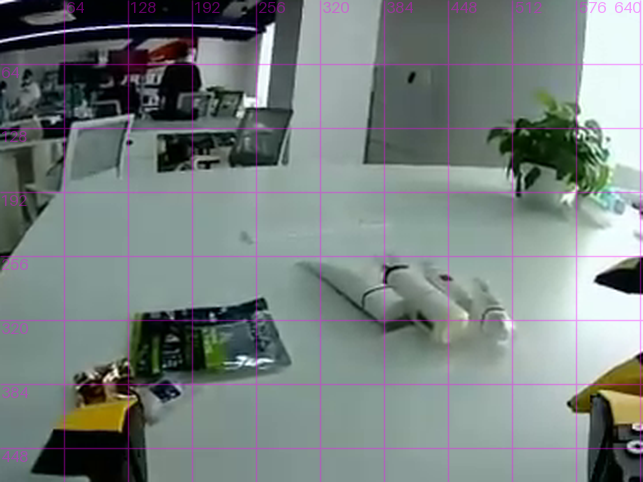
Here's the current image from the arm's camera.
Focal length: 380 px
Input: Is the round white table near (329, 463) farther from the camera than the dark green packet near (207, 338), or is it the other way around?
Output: dark green packet
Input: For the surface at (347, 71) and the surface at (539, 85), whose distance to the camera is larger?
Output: surface at (347, 71)
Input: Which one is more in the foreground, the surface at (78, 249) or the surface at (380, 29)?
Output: surface at (78, 249)
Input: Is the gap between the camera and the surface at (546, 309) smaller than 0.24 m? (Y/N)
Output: N
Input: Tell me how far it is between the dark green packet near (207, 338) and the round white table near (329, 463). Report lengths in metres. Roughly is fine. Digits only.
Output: 0.19
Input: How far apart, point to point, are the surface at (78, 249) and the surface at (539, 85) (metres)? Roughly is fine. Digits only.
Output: 2.98
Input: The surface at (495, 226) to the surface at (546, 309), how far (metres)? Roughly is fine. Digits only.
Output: 0.37
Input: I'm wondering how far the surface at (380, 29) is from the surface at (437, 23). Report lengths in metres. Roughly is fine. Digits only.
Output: 1.07
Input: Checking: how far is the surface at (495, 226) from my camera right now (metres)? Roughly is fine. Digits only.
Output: 0.78
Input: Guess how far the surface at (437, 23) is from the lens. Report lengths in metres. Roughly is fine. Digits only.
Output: 3.25
